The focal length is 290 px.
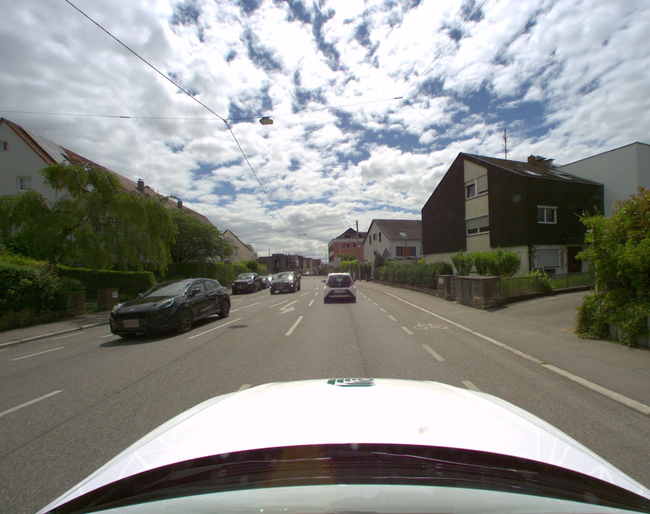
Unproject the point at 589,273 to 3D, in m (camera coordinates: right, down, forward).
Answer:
(5.64, 0.34, 5.64)

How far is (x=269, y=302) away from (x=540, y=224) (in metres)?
17.2

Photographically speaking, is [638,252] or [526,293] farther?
[526,293]

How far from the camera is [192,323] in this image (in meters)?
8.57

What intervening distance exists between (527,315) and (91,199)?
20046 mm

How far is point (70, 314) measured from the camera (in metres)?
12.2

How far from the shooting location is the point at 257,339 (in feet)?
22.0

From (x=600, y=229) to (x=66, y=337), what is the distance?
14805 mm

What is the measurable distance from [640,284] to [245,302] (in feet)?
51.6

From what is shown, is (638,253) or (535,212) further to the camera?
(535,212)

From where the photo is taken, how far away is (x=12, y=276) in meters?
10.00

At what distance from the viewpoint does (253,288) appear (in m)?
25.5

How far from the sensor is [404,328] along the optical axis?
735 cm

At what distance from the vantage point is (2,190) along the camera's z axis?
2410 centimetres

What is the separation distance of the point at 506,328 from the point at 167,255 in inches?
630

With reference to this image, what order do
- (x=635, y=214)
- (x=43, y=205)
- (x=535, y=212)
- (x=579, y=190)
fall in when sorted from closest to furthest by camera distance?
(x=635, y=214) → (x=43, y=205) → (x=535, y=212) → (x=579, y=190)

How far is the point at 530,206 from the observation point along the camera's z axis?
55.4ft

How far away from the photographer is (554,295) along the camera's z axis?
11.3 m

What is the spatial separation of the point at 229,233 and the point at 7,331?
68.0 meters

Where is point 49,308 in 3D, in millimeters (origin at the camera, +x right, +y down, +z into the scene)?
(-10099, 1926, 11320)

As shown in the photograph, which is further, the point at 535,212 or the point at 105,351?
the point at 535,212

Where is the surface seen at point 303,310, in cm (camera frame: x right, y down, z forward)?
(-80, 214, 1154)

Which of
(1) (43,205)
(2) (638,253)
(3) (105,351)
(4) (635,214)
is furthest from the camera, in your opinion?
(1) (43,205)
